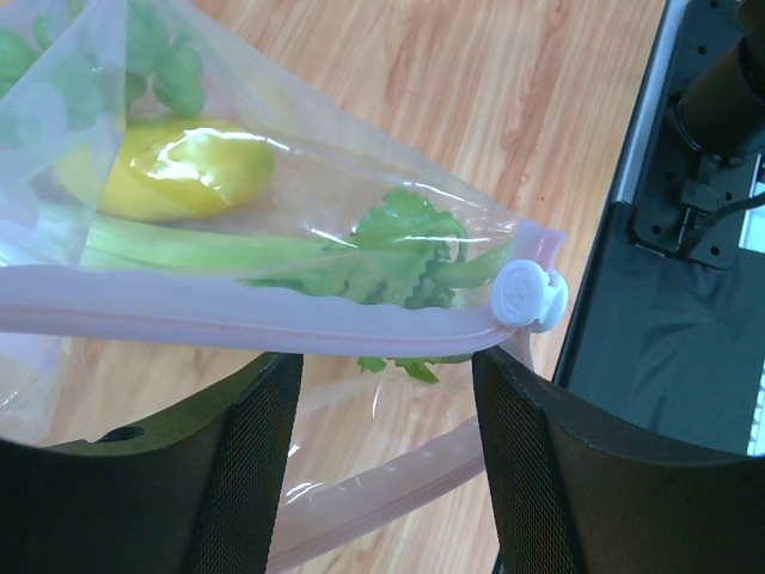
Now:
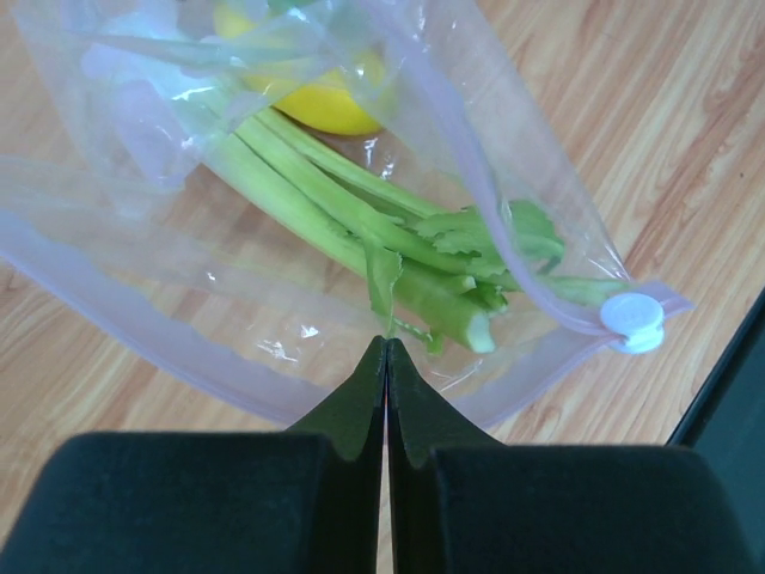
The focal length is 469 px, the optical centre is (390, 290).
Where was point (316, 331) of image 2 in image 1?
hidden
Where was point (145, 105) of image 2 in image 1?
out of view
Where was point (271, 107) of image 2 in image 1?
[101, 214]
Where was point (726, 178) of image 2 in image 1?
[532, 203]
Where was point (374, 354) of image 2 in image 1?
on the gripper
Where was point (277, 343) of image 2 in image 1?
hidden
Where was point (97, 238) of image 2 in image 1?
out of view
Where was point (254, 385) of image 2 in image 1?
hidden
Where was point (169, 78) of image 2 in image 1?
out of view
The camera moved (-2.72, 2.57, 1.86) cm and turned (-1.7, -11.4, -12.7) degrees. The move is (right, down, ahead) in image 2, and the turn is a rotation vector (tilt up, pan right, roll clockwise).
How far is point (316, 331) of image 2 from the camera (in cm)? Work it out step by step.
Match in image 1: hidden, so can't triangulate
Depth by eye ≈ 27.0 cm
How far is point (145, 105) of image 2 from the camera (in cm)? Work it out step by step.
Match in image 1: out of view, so can't triangulate
Depth by eye ≈ 28.1 cm
